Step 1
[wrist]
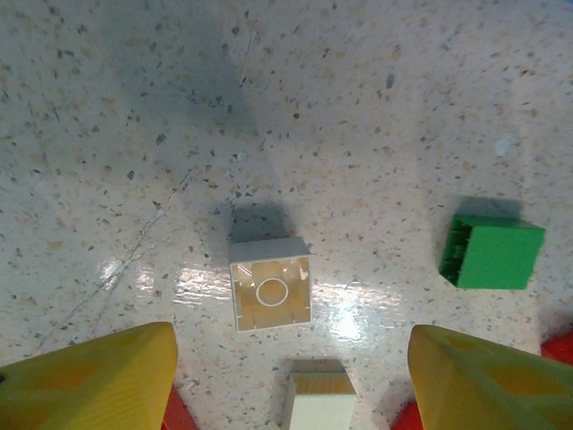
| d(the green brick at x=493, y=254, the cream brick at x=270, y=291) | 4.1 inches |
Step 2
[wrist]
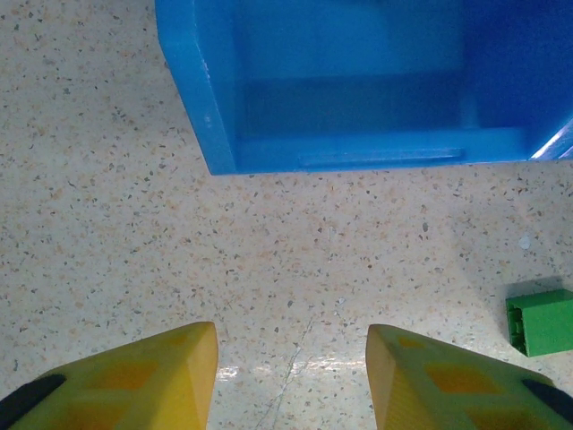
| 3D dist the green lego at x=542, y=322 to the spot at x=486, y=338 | 1.3 inches |
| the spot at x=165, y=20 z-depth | 3.6 inches |
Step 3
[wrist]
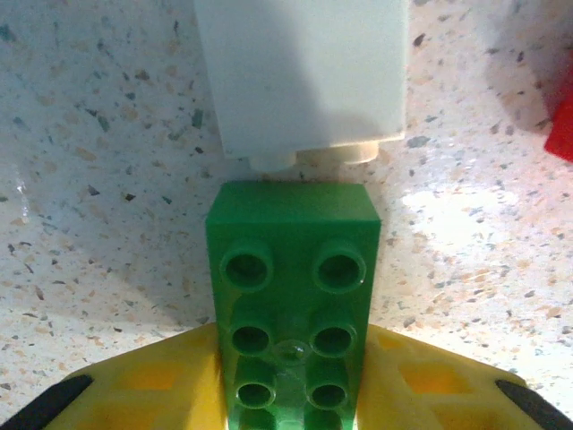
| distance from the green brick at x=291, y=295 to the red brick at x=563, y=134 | 2.4 inches |
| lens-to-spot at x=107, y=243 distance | 3.4 inches |
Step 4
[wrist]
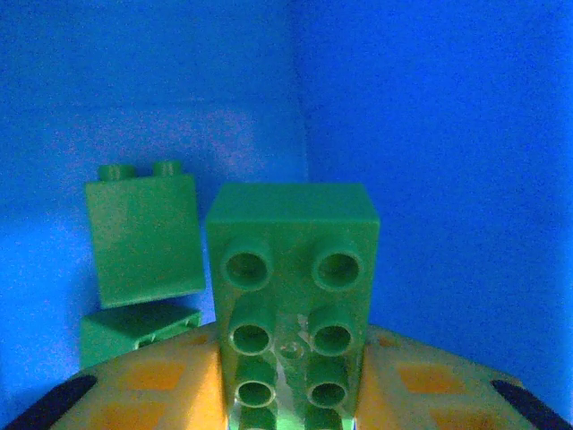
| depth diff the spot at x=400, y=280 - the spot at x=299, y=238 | 1.6 inches |
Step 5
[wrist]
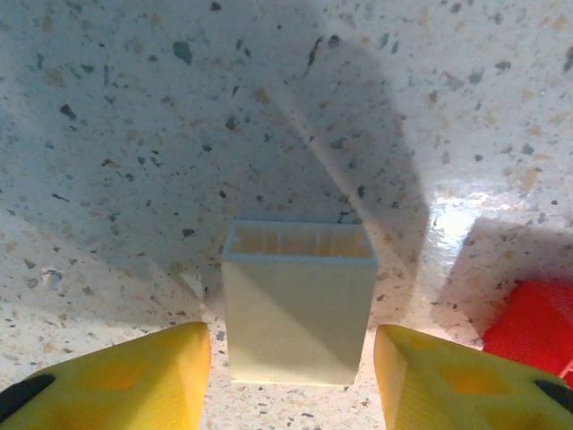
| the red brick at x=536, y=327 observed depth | 3.1 inches |
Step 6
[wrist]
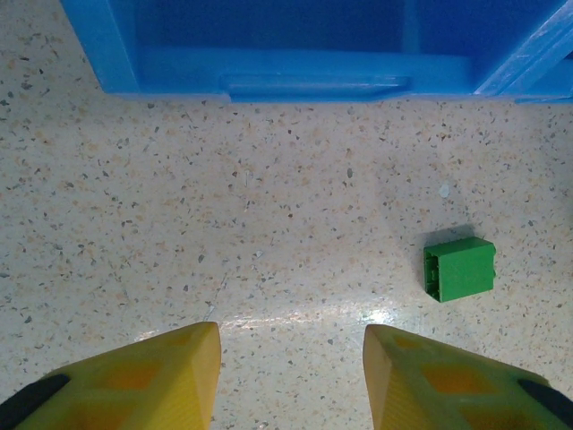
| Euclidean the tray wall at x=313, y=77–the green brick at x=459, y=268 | 5.9 inches |
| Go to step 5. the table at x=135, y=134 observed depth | 2.9 inches |
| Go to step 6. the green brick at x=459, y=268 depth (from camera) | 8.2 inches |
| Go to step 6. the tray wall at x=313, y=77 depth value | 5.1 inches |
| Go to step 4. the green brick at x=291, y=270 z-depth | 2.6 inches |
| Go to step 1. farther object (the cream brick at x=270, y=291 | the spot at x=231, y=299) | The spot at x=231, y=299 |
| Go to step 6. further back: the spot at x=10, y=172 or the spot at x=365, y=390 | The spot at x=365, y=390 |
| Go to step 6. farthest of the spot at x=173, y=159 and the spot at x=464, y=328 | The spot at x=464, y=328 |
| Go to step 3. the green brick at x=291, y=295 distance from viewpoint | 2.7 inches |
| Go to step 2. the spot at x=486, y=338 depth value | 8.7 inches |
